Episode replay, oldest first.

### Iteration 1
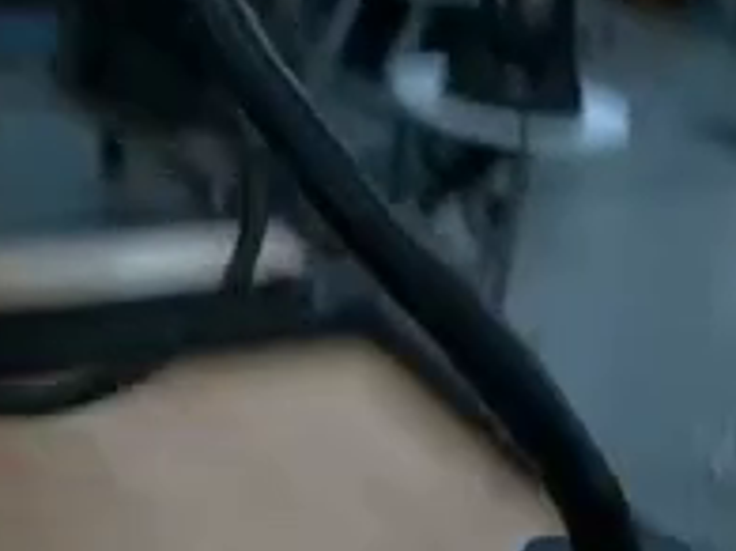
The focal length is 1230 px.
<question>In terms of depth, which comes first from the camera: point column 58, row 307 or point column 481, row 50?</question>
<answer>Point column 58, row 307</answer>

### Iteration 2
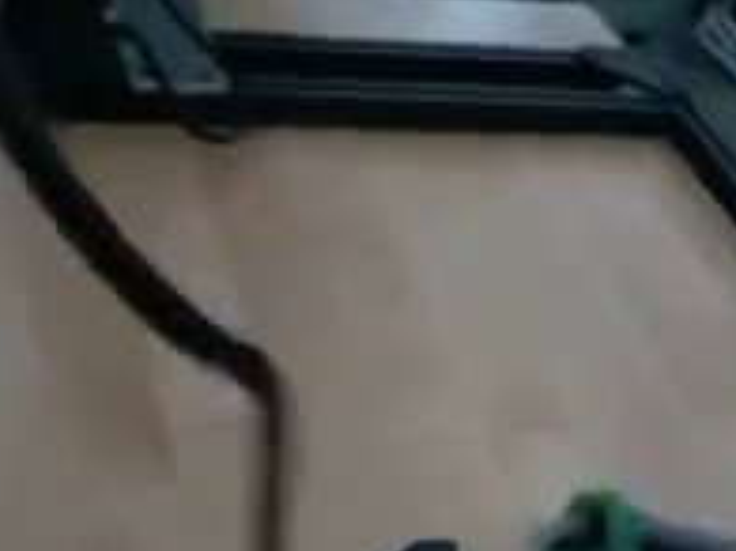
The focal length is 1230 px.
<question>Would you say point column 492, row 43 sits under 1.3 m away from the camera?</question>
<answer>Yes</answer>

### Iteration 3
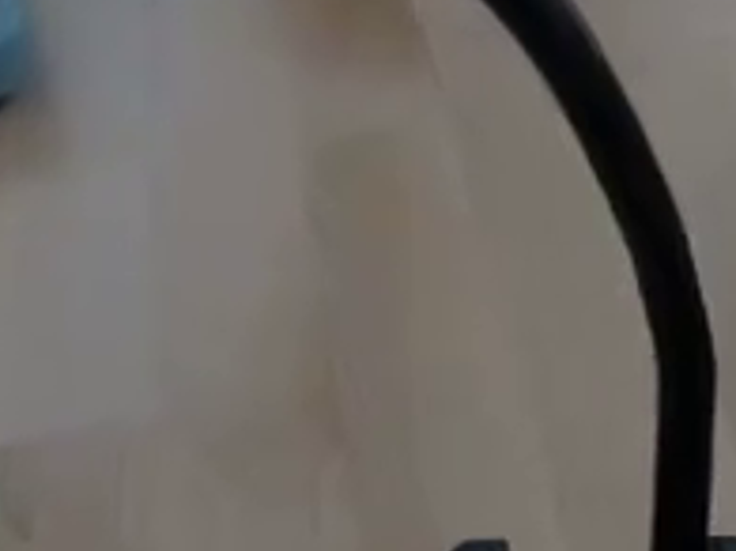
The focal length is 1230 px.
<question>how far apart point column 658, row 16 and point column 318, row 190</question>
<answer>0.13 m</answer>

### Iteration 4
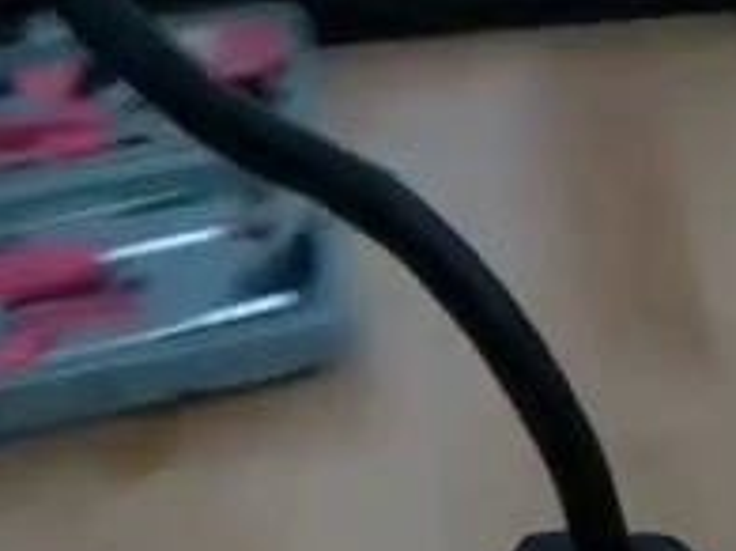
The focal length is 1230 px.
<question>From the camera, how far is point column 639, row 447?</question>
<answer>0.36 m</answer>
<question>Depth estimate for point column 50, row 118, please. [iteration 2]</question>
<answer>0.66 m</answer>
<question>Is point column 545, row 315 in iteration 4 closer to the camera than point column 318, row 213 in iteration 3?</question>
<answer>No</answer>

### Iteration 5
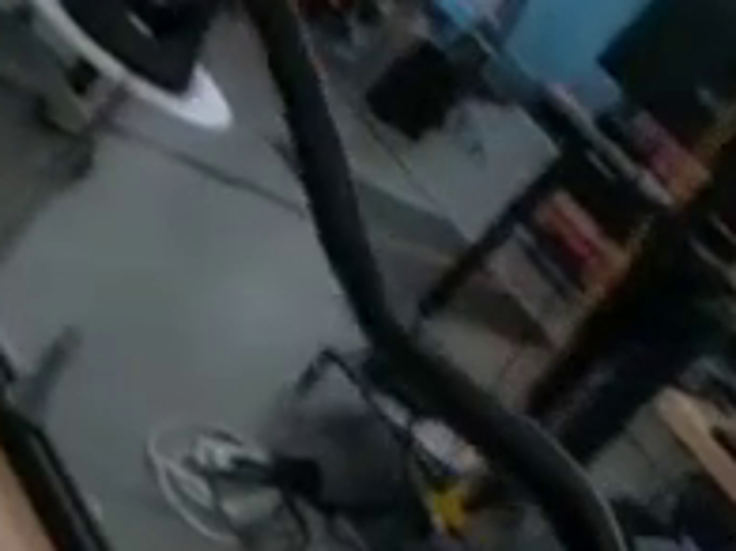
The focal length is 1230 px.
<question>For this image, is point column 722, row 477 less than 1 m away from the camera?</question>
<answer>No</answer>

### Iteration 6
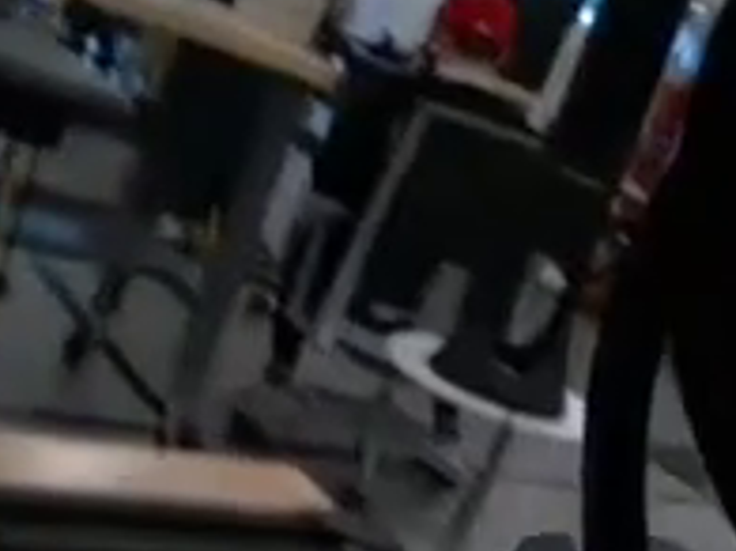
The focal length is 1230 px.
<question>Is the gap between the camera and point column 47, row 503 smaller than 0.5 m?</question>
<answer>No</answer>
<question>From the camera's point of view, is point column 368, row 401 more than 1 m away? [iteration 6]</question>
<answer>Yes</answer>
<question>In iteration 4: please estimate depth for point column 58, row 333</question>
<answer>0.42 m</answer>
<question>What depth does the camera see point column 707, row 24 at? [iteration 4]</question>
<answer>0.57 m</answer>
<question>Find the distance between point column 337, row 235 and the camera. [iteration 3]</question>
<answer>0.33 m</answer>
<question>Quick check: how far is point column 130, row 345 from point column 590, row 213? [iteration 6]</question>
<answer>1.73 m</answer>
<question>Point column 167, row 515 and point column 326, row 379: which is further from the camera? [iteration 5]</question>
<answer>Point column 326, row 379</answer>
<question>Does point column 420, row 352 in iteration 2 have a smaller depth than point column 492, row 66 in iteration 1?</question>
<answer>Yes</answer>
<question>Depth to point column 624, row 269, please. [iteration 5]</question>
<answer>2.94 m</answer>
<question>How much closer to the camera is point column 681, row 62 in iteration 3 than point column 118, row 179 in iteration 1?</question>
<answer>3.02 m</answer>
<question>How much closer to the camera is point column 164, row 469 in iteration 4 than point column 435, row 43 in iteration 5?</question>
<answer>4.92 m</answer>
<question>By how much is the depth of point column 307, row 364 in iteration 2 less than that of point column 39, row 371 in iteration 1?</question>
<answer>0.21 m</answer>
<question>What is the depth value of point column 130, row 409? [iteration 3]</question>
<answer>0.30 m</answer>
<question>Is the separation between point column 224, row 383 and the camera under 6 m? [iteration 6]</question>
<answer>Yes</answer>
